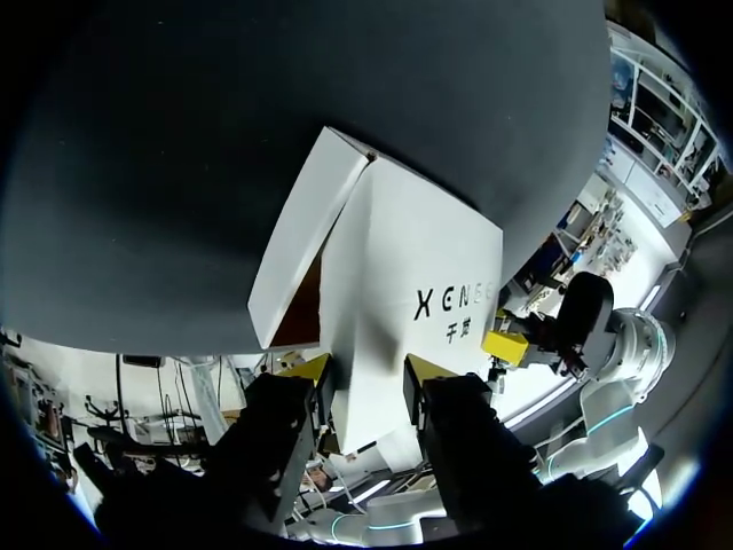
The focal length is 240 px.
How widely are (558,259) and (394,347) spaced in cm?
448.8

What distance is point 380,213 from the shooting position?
97mm

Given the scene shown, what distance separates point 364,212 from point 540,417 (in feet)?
17.818

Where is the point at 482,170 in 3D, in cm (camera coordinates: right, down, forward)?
(10.5, -9.2, 19.2)

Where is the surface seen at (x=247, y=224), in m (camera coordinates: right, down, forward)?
(-0.068, -0.026, 0.124)

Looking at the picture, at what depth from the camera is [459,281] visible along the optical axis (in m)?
0.151

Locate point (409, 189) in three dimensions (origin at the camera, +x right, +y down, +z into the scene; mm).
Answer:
(19, -37, 106)

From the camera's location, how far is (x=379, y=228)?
0.320 feet

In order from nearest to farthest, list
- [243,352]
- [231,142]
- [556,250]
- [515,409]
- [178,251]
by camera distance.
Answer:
[231,142]
[178,251]
[243,352]
[556,250]
[515,409]

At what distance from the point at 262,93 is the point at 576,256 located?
4.590 metres

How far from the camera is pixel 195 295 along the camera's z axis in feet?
0.441

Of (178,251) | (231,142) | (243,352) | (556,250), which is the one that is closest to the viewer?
(231,142)

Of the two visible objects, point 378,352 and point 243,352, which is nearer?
point 378,352

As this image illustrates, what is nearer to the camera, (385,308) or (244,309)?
(385,308)

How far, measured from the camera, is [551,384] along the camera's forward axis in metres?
3.340

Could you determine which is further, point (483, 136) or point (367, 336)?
point (483, 136)

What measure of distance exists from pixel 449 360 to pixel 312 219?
0.140m

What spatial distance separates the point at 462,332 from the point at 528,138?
21.2 cm

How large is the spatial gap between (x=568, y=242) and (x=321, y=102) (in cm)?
459.9

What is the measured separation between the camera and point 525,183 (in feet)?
0.828

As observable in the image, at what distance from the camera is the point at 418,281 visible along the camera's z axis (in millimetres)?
120

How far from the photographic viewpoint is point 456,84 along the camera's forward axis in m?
0.114

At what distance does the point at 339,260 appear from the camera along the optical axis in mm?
102
